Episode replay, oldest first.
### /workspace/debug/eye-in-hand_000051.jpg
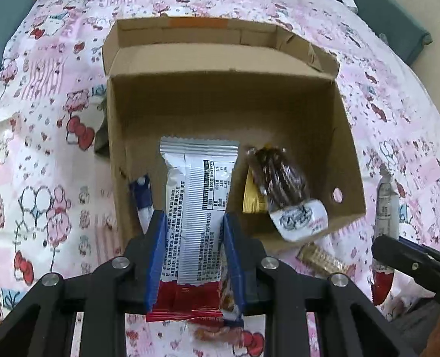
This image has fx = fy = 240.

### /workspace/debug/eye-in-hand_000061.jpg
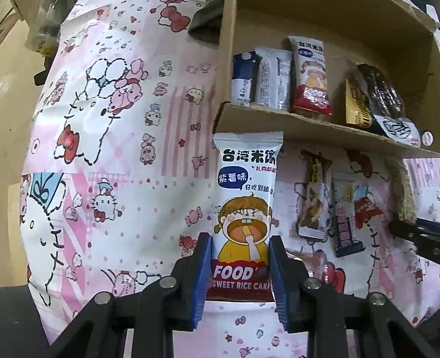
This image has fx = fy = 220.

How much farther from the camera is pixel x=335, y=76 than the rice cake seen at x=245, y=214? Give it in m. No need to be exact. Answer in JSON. {"result_m": 0.11}
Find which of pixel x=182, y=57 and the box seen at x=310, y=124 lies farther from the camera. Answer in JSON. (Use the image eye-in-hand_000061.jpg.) {"result": "pixel x=182, y=57"}
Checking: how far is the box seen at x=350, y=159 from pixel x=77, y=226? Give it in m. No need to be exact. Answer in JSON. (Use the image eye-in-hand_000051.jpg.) {"result_m": 0.36}
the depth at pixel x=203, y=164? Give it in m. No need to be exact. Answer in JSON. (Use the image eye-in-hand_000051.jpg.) {"result_m": 0.12}
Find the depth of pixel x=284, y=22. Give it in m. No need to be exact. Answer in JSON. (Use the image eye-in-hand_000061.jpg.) {"result_m": 0.22}
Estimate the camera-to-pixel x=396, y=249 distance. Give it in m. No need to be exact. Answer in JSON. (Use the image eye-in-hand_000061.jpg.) {"result_m": 0.20}
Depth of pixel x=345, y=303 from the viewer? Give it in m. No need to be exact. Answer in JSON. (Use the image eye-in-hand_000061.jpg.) {"result_m": 0.06}
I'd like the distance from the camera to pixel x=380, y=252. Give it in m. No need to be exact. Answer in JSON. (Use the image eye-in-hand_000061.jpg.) {"result_m": 0.20}
